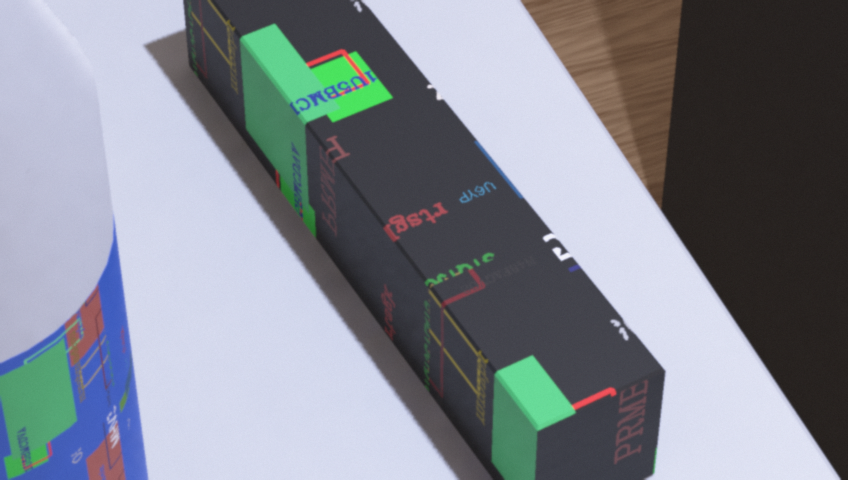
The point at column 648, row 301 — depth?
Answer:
around 0.717 metres
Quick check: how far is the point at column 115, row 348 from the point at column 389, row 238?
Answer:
around 0.144 metres
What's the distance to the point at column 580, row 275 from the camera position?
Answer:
around 0.666 metres
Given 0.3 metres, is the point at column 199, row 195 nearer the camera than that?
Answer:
no
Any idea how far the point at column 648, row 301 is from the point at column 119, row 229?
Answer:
around 0.149 metres
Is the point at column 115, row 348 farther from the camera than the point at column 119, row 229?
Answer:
no
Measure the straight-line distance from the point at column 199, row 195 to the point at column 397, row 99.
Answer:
around 0.072 metres
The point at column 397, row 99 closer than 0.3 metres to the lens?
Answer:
no
